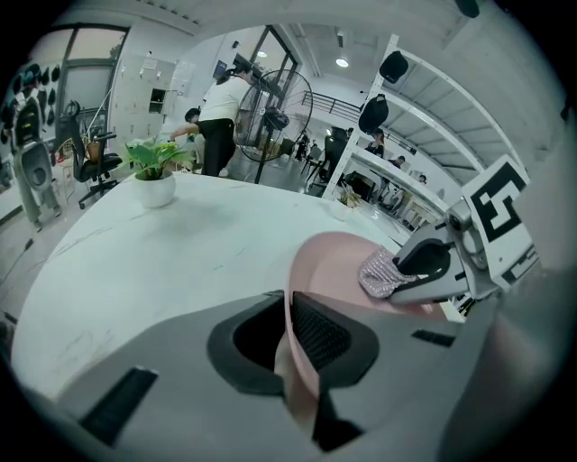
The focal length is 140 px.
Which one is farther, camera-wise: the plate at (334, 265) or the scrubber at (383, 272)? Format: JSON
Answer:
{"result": "plate"}
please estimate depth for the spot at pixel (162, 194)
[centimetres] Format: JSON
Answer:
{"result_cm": 14.1}
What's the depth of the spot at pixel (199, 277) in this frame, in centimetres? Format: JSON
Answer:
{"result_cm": 10.8}
